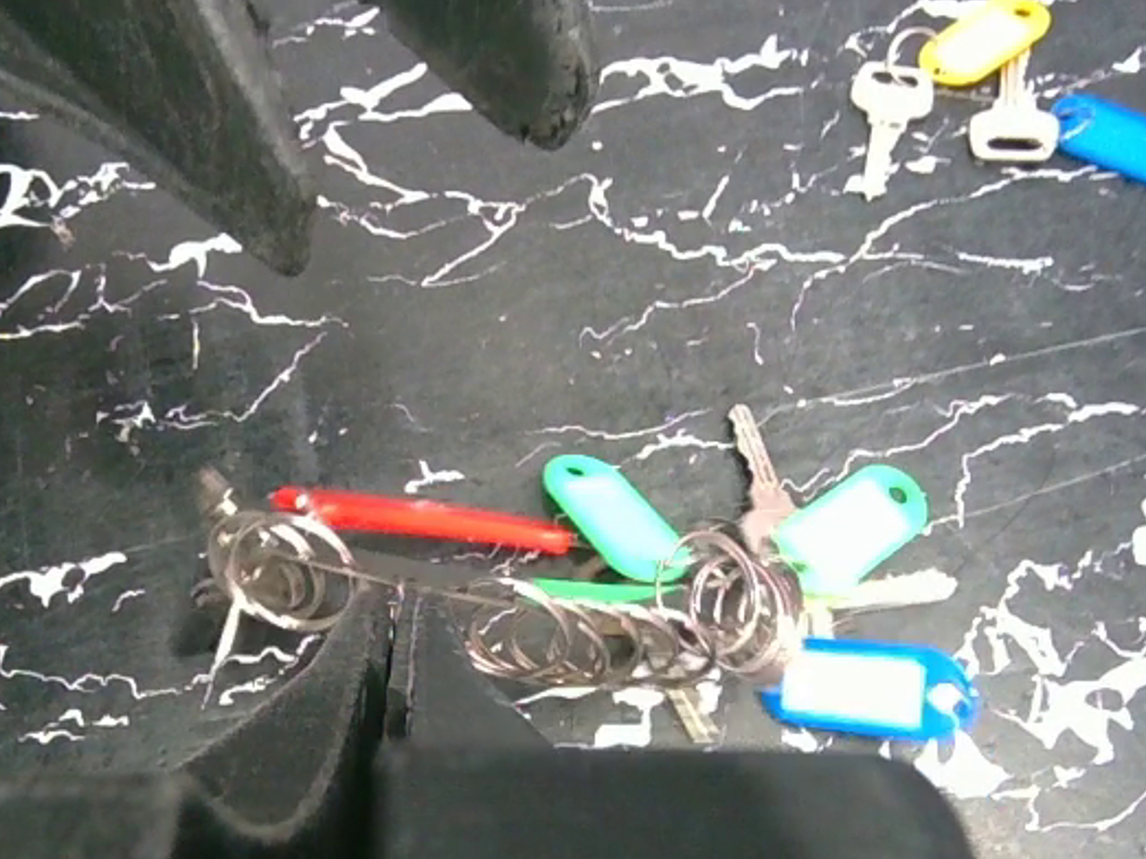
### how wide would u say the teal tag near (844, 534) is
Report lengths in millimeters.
It's about 23 mm across.

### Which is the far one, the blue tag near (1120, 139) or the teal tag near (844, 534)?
The blue tag is farther.

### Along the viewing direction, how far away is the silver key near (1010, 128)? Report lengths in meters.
Close to 0.292 m.

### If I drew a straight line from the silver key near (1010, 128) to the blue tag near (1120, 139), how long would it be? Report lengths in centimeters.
Roughly 3.3 cm.

